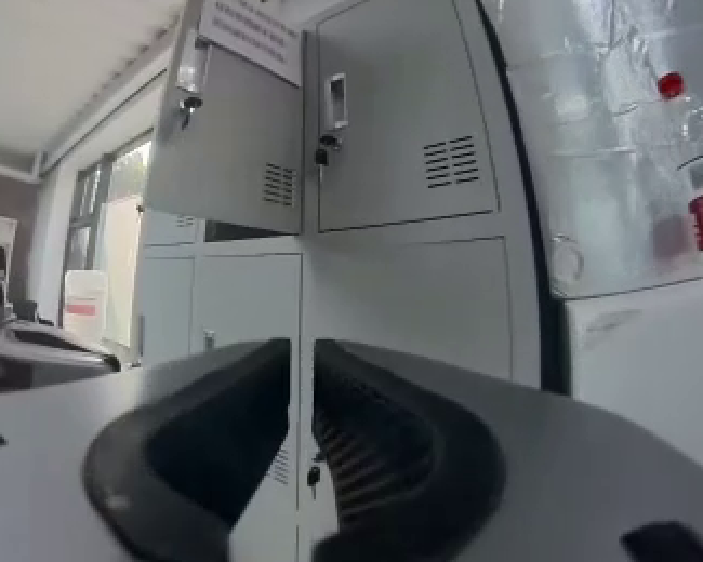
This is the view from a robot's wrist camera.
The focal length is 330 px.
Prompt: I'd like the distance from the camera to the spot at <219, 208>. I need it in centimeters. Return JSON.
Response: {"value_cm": 40.3}

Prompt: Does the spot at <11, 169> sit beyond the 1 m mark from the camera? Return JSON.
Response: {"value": true}

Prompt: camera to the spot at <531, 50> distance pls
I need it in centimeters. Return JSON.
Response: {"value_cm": 39.8}

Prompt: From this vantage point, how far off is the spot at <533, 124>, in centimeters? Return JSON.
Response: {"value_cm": 41.3}

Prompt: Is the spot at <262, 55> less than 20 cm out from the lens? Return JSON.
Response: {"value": false}

